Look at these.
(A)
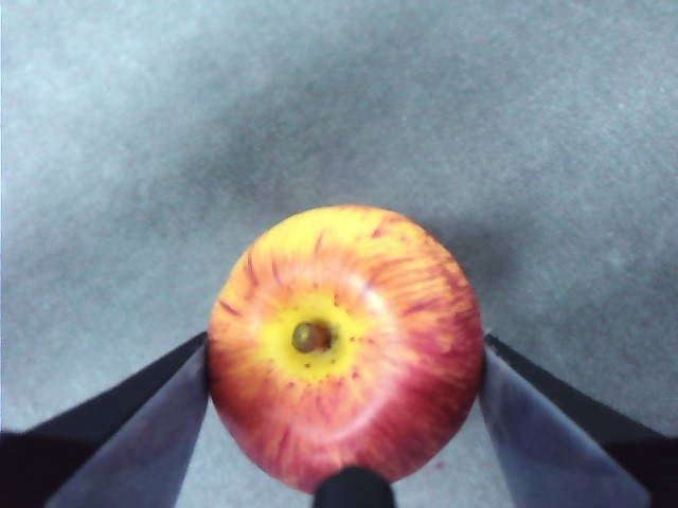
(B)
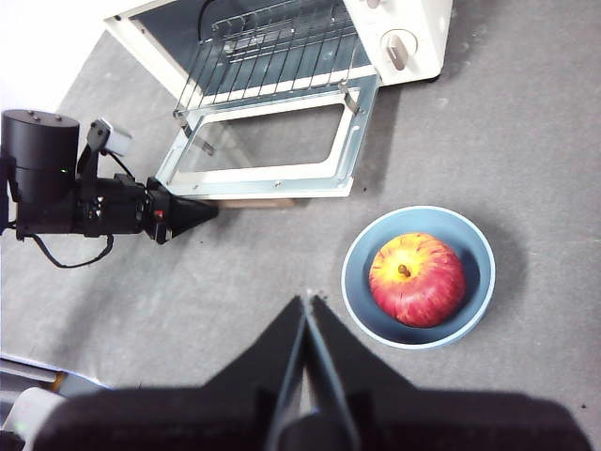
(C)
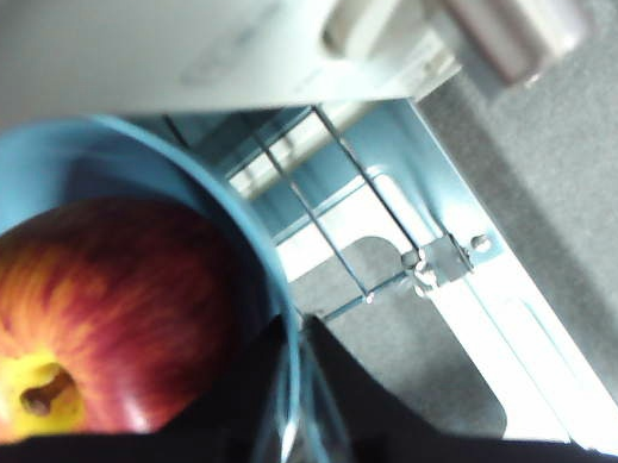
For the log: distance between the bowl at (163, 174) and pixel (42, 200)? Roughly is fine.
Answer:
Best guess: 0.04 meters.
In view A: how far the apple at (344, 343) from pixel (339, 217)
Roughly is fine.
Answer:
Close to 0.03 meters.
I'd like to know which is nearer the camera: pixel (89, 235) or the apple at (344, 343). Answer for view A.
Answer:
The apple at (344, 343) is nearer.
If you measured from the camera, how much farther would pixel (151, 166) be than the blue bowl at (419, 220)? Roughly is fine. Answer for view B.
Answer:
0.30 meters more distance.
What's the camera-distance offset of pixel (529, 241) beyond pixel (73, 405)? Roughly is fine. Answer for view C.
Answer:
Approximately 0.10 meters.
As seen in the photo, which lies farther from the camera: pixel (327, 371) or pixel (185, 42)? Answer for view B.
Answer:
I think pixel (185, 42).
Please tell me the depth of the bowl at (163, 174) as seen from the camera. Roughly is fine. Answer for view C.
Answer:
0.14 meters, roughly.
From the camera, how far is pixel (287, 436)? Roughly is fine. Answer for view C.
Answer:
Approximately 0.12 meters.
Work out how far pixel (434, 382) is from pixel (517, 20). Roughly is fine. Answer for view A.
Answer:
Approximately 0.14 meters.
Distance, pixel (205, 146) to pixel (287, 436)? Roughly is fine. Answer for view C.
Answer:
roughly 0.13 meters
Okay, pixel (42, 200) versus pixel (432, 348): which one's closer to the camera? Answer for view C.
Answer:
I'd say pixel (42, 200).
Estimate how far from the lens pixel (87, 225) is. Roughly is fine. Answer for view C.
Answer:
0.12 meters from the camera.
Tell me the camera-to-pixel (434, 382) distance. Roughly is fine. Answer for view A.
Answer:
It's roughly 0.11 meters from the lens.
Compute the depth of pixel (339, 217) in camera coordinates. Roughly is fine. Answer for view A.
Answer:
The camera is 0.13 meters from pixel (339, 217).
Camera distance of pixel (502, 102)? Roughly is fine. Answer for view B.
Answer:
0.44 meters, roughly.
